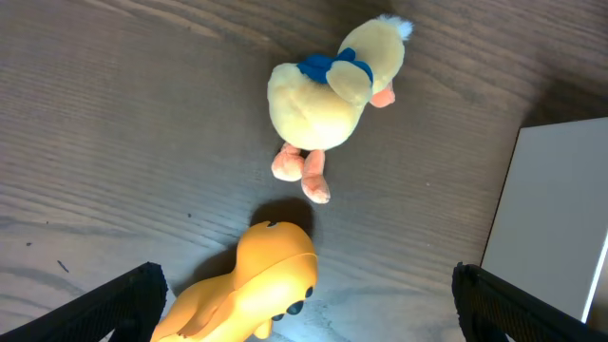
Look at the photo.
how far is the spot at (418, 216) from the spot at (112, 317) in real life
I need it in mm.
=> 255mm.
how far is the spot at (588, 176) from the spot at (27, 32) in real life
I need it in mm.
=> 429mm.
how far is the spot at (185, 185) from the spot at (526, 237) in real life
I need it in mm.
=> 278mm.
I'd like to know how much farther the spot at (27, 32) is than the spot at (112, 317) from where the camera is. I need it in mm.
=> 179mm.
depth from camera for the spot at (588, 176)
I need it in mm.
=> 192mm.
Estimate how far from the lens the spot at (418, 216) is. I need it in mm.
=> 280mm.
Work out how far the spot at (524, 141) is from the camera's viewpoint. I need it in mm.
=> 270mm.
